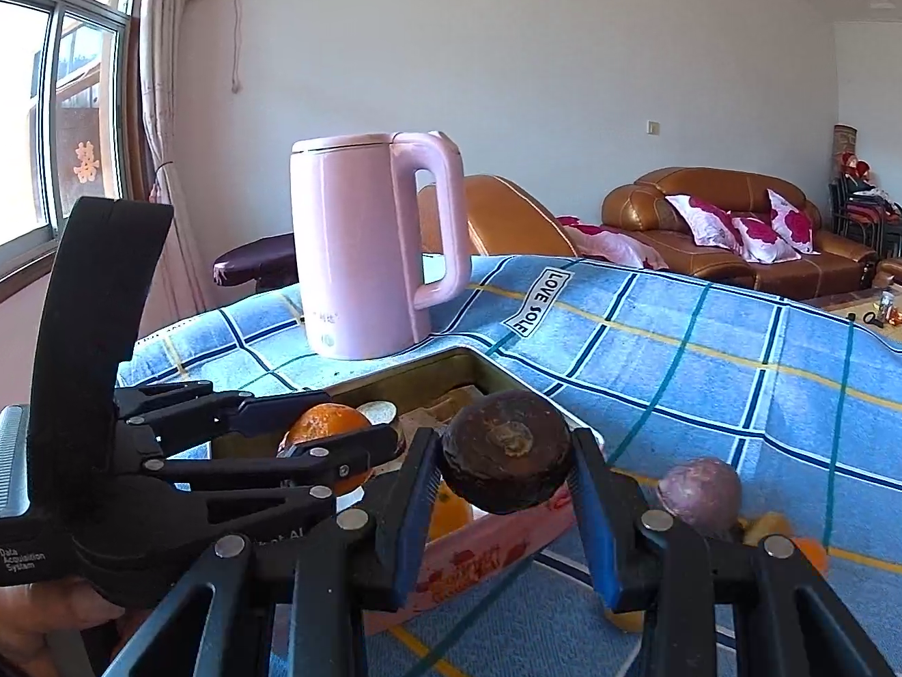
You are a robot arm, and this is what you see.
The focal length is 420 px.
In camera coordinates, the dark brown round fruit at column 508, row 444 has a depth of 107 mm.
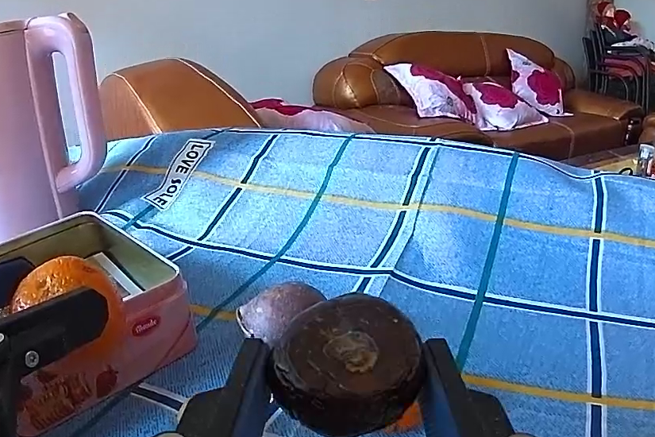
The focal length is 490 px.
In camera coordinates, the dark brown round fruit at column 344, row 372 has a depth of 104 mm.
